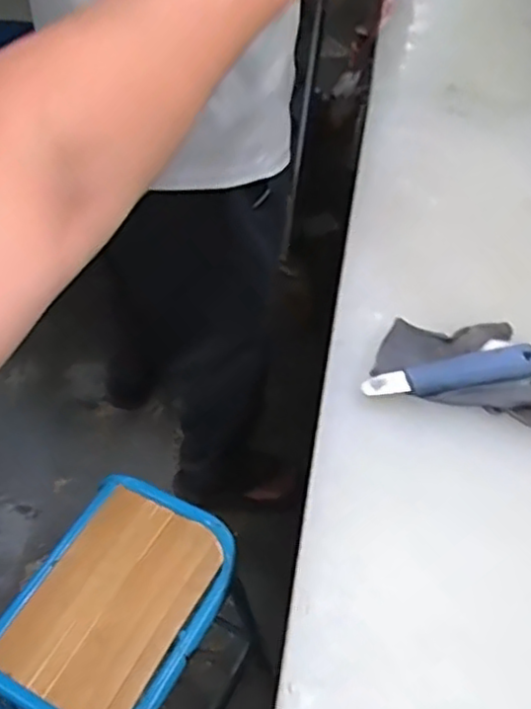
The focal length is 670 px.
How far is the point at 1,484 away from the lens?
1.377m

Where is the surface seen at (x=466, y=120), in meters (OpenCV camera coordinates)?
(0.247, -0.282, 0.963)

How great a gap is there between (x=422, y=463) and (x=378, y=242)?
291 mm

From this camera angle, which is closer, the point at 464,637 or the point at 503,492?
the point at 464,637

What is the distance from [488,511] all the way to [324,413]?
15.9 cm

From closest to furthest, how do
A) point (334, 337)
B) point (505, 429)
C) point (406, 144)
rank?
point (505, 429)
point (334, 337)
point (406, 144)

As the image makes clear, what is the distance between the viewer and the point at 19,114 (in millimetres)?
267

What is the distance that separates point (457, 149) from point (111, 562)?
25.91 inches

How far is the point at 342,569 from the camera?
1.689 feet

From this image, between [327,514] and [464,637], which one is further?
[327,514]

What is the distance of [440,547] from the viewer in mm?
538

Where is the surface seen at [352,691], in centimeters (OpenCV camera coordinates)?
(6.1, 23.6, 44.5)

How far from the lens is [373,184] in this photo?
0.870 meters

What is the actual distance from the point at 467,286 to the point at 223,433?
0.697m

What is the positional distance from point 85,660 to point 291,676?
1.143ft

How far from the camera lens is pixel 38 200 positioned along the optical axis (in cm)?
27.5

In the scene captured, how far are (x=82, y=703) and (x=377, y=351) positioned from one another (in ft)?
1.567

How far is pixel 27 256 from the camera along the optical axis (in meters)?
0.276

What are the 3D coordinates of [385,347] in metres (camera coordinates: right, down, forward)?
(0.108, 0.000, 0.660)

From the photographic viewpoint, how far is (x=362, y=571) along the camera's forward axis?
20.29 inches

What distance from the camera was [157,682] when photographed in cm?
67.8

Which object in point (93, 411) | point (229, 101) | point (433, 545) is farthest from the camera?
point (93, 411)
